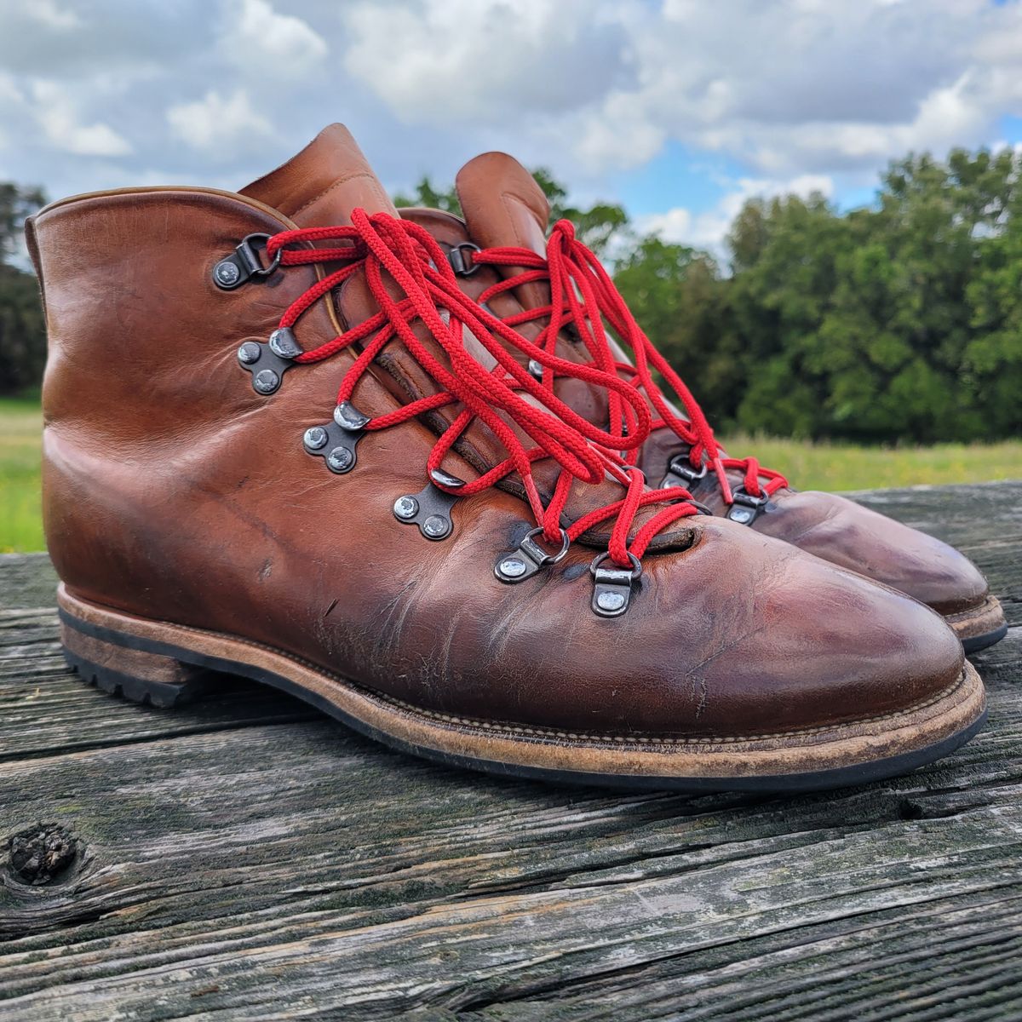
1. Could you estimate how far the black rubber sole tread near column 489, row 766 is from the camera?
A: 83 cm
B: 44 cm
B
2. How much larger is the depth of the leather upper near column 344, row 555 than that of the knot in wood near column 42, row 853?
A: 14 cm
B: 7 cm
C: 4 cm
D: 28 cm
B
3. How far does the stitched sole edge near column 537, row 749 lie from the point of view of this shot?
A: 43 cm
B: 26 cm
A
